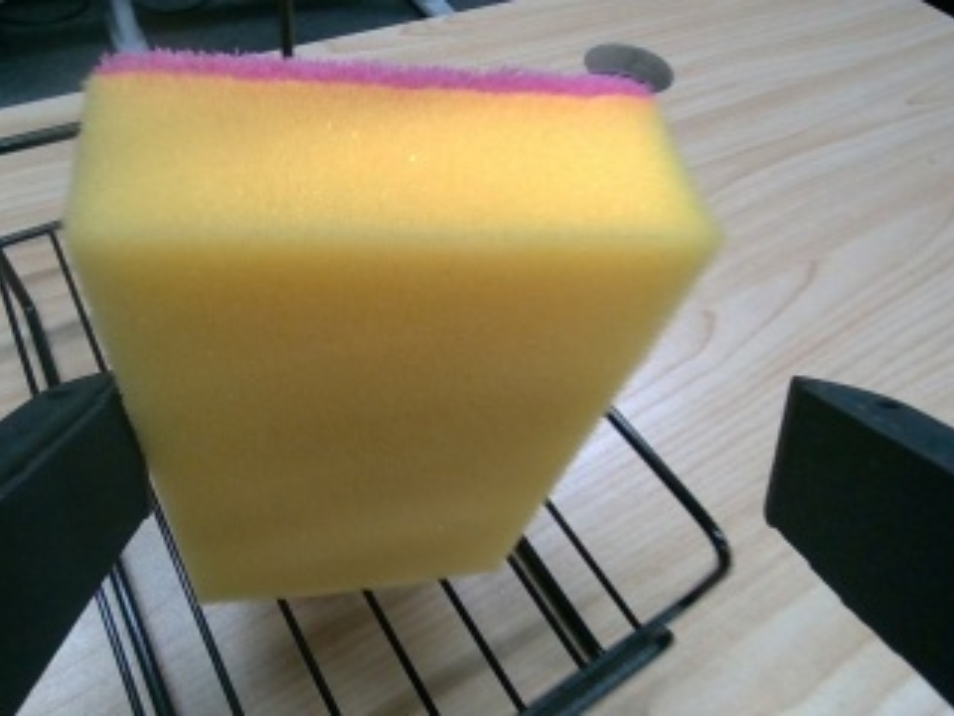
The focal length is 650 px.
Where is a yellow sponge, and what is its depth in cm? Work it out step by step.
Position in the image: (380, 320)
Opposite edges: (97, 322), (648, 351)
Size in pixels = sqrt((648 - 97)**2 + (351 - 322)**2) = 552 px
Real size ~ 6.9 cm
Depth = focal length * real size / size in pixels = 650 * 6.9 / 552 = 8.1 cm
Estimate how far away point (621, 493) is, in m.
0.208
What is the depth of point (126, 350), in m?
0.073
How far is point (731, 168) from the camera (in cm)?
31.1
